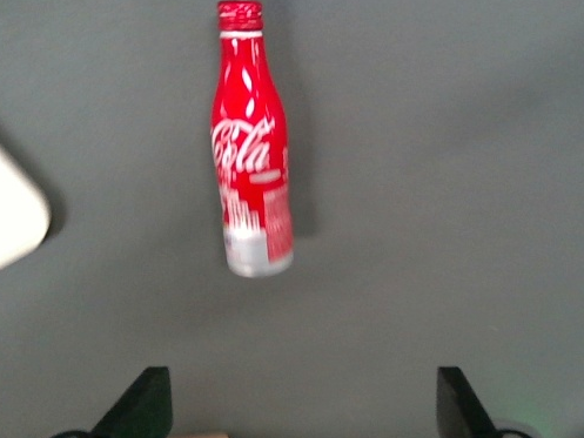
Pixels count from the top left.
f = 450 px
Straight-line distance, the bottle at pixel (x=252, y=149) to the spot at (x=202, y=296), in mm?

About 159 mm.

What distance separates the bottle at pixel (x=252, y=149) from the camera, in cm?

Its depth is about 29.3 cm.

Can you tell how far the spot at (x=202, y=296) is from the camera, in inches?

Roughly 15.6 in from the viewpoint.

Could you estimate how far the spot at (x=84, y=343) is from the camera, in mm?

Looks like 410 mm.

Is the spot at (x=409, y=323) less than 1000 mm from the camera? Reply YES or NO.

YES.

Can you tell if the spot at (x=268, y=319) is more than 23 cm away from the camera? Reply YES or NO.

YES.

